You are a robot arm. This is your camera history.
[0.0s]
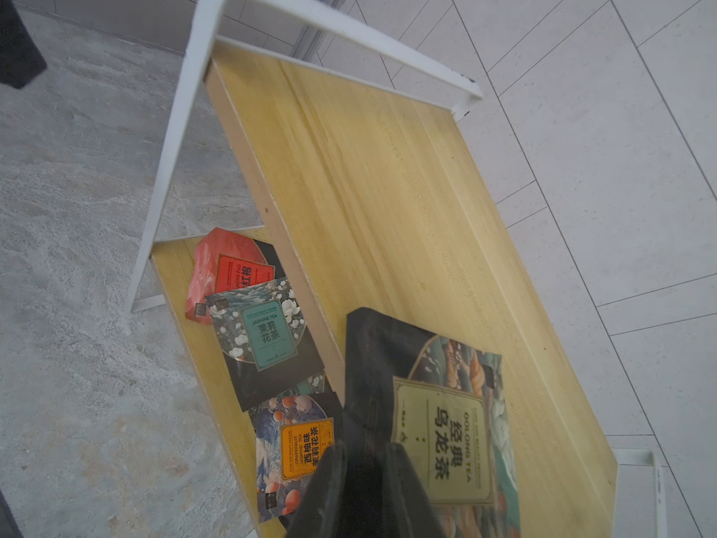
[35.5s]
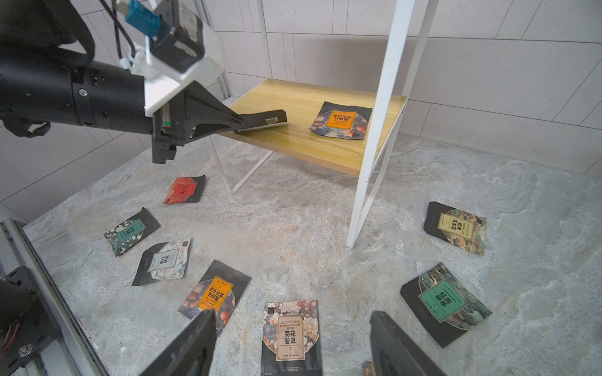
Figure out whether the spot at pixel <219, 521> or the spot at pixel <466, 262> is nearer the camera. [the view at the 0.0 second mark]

The spot at pixel <466, 262>.

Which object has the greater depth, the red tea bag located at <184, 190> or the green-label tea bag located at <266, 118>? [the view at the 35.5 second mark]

The red tea bag.

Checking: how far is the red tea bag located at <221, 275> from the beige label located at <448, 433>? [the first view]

Approx. 21.6 cm.

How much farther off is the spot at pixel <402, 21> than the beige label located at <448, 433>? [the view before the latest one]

Approx. 40.7 cm.

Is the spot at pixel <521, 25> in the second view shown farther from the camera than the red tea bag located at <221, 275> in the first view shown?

Yes.

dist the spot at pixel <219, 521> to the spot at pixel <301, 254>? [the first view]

Approx. 37.2 cm.

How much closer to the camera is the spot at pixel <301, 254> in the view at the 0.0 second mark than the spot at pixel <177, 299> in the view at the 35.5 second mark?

23.3 cm.

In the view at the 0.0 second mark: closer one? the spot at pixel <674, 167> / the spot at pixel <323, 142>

The spot at pixel <323, 142>.

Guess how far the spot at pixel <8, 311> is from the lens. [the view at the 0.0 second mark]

Approx. 29.6 cm.

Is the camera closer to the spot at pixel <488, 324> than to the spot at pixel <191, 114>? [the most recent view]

No.

